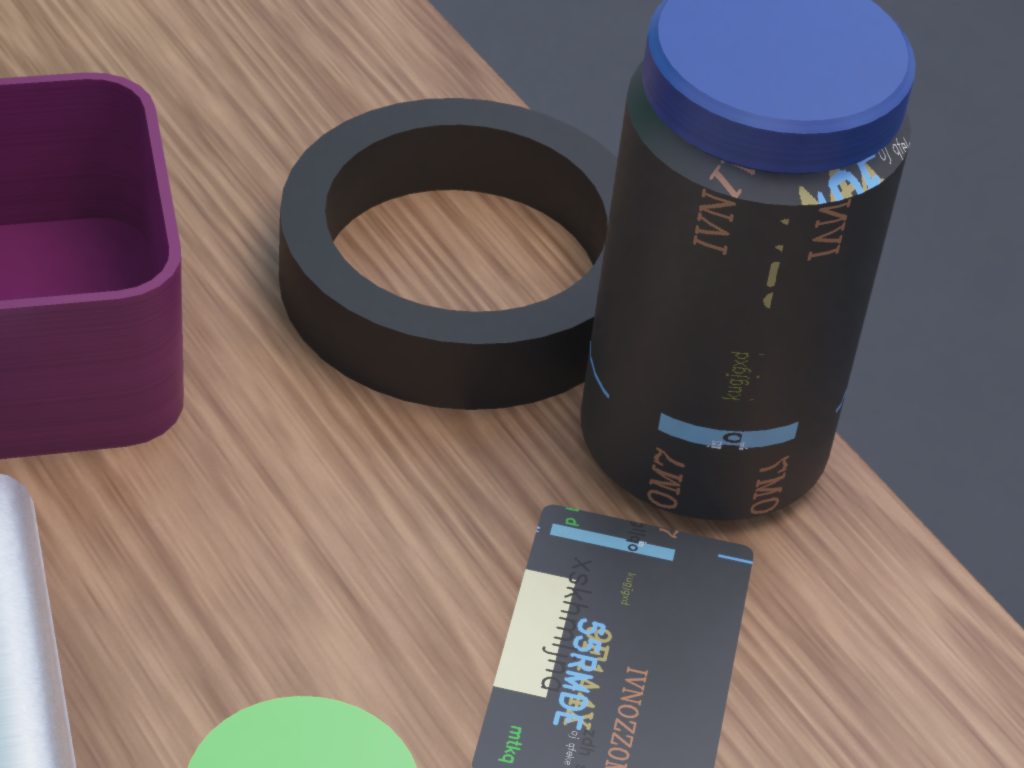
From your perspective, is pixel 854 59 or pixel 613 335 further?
pixel 613 335

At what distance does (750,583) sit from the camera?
1.943 ft

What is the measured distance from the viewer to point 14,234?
655 millimetres

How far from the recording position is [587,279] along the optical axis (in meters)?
0.630

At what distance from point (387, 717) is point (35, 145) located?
192mm

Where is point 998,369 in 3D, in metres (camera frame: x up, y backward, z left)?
(0.010, -1.596, -0.323)

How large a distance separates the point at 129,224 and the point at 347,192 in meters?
0.061

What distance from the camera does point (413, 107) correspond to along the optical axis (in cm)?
67.5

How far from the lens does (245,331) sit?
25.21 inches

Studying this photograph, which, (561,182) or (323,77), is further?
(323,77)

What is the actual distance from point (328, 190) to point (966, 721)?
220mm

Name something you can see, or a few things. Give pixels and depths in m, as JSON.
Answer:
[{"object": "jar", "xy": [743, 248], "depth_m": 0.535}]

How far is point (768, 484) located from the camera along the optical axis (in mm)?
592

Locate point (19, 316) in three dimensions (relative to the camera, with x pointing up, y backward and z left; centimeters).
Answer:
(1.6, -56.8, 11.6)

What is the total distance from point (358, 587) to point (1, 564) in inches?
3.44

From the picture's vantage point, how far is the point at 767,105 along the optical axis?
51.7 cm

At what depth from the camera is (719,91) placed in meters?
0.519

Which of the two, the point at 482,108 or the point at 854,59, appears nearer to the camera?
the point at 854,59
